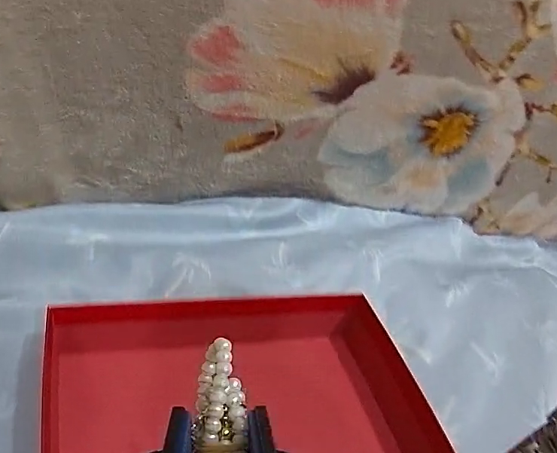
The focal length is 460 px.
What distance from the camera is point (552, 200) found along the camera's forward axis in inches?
20.83

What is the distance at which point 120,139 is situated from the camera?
0.40 meters

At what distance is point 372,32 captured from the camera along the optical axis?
0.37m

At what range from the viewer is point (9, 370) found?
0.905 feet

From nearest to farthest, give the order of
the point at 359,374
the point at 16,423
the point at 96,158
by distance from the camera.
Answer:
1. the point at 16,423
2. the point at 359,374
3. the point at 96,158

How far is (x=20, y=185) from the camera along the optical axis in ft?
1.31

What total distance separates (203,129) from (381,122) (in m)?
0.17

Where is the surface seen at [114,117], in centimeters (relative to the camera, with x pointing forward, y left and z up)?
(38.5, 14.1, 10.0)

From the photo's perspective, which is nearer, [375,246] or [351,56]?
[351,56]

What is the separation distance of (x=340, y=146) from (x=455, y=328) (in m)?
0.20

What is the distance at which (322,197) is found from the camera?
1.623 feet

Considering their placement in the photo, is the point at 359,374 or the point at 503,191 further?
the point at 503,191

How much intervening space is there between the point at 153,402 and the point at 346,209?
295 mm

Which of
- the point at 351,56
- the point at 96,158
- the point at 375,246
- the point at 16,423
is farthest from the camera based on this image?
the point at 375,246

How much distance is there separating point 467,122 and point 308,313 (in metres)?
0.26

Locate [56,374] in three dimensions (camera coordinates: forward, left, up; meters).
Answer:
(0.273, 0.149, -0.097)

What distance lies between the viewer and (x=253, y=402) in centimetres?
30.8

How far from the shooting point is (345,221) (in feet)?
1.59

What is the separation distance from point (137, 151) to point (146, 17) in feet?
0.43

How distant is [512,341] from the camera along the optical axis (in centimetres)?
41.1

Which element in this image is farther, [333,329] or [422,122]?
[422,122]

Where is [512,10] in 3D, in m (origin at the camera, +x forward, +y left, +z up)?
(0.352, -0.217, 0.203)
